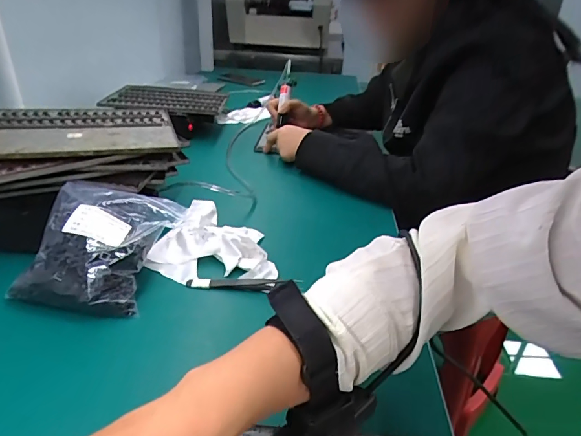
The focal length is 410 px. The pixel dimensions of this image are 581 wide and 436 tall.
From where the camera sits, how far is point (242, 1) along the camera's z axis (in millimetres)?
1639

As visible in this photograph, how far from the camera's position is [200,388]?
0.226m

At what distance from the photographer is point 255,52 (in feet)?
5.913

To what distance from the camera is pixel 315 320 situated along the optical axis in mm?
253

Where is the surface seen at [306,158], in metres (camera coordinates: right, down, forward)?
(0.028, -0.106, 0.724)

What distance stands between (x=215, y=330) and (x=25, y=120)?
1.391 ft

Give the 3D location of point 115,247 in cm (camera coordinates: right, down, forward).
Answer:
(-18.0, 3.0, 42.1)

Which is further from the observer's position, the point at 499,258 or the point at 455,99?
the point at 455,99

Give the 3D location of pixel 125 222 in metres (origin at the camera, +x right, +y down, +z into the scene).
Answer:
(-0.185, 0.005, 0.457)

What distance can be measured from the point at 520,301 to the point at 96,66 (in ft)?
5.449

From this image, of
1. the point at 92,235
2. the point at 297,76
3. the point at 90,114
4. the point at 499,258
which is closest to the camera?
the point at 499,258

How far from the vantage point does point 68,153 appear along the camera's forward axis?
1.601 feet

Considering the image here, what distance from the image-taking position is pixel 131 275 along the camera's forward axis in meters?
0.426

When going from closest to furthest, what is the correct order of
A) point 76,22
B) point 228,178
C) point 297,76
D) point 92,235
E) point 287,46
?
point 92,235 → point 228,178 → point 76,22 → point 297,76 → point 287,46

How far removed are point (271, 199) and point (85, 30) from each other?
48.57 inches

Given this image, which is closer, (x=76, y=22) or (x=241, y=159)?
(x=241, y=159)

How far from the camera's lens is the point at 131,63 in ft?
4.816

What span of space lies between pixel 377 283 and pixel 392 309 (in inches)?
0.76

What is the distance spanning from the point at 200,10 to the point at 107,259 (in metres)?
1.257

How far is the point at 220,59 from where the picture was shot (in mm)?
1669

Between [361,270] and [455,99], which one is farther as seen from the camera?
[455,99]

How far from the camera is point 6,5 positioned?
4.798 ft

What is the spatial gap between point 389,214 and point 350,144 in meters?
0.134
